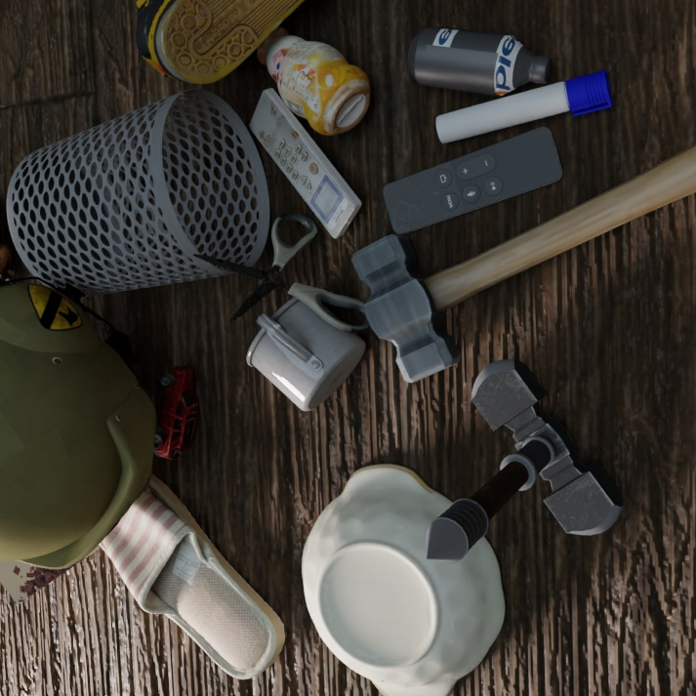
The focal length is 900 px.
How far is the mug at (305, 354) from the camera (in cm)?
76.0
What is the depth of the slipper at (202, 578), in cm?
87.6
